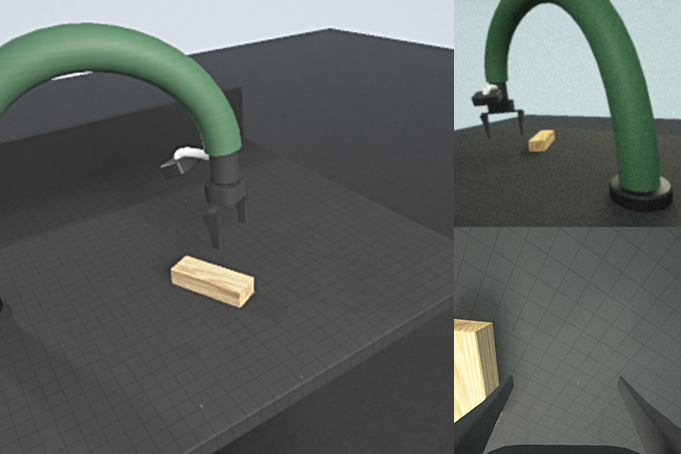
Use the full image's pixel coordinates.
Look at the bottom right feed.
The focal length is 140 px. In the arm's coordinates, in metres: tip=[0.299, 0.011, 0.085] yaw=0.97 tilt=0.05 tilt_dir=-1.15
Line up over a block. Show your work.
Block: pixel (465, 362)
Spot straight below the gripper: (566, 361)
Offset right in the image ~ -0.093 m
Offset up in the image ~ 0.013 m
Image right, in the arm's axes = (cos(yaw), sin(yaw)) = (cos(0.97), sin(0.97)) = (0.565, 0.825)
Image up, in the arm's axes = (-sin(yaw), cos(yaw)) = (-0.825, 0.565)
Move = offset right * image right + offset up * image up = -0.093 * (0.565, 0.825) + 0.013 * (-0.825, 0.565) = (-0.063, -0.069) m
Goal = tip + move = (0.299, 0.011) + (-0.063, -0.069) = (0.236, -0.058) m
Distance to move = sqrt((-0.063)**2 + (-0.069)**2) = 0.093 m
Lined up already (within 0.02 m)? 0.093 >= 0.02, so no
